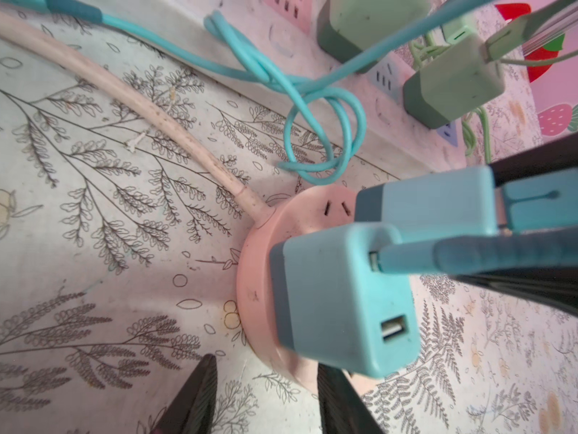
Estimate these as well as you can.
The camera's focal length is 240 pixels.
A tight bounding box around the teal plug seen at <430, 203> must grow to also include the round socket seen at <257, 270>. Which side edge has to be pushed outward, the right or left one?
left

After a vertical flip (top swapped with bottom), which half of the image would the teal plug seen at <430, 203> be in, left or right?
right

